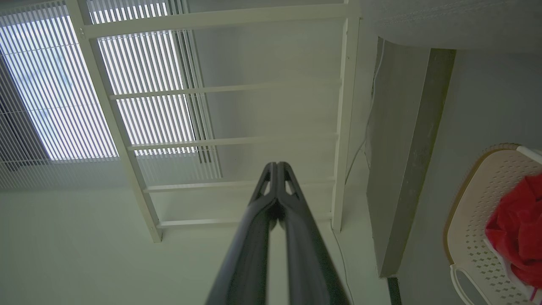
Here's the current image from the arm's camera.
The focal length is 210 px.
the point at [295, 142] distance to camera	1.030 m.
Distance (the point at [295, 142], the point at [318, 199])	0.300 m.
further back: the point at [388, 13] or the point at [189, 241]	The point at [189, 241].
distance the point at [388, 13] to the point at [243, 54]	0.725 m.
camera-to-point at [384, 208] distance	0.819 m.
